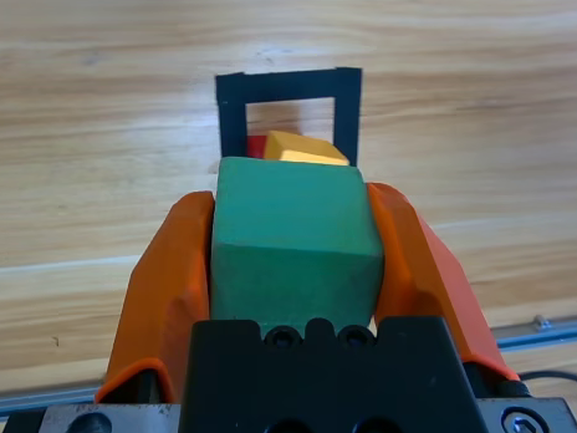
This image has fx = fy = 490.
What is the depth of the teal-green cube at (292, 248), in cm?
11.4
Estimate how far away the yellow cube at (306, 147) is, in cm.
29.8
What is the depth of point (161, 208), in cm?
35.5
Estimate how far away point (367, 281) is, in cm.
11.8
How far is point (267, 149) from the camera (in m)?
0.300
